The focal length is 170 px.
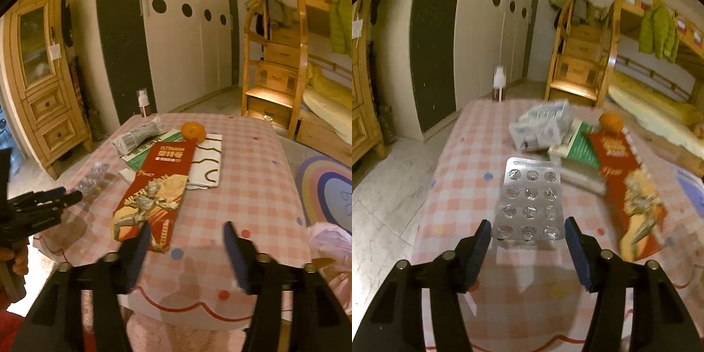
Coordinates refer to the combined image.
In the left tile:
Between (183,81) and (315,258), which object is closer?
(315,258)

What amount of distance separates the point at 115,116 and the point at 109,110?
0.08m

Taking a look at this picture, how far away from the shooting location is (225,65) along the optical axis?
1.87 m

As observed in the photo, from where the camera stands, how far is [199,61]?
4.862 feet

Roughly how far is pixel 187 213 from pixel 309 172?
1.00 meters

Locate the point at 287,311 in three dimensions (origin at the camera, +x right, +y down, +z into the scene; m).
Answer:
(0.124, 0.151, 0.107)

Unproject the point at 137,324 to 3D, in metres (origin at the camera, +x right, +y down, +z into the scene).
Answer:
(-0.046, 0.160, 0.125)

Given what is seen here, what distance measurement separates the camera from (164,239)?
190 millimetres

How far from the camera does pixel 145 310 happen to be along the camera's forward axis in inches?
5.29

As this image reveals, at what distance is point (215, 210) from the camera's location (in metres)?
0.22

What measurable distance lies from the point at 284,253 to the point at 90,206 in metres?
0.30

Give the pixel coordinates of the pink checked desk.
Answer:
[252, 190]

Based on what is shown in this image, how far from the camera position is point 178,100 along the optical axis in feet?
5.05

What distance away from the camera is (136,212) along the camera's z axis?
8.22 inches

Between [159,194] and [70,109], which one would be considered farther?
[70,109]

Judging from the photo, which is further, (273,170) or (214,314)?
(273,170)

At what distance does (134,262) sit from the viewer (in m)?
0.08

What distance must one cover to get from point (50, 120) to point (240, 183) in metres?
1.21
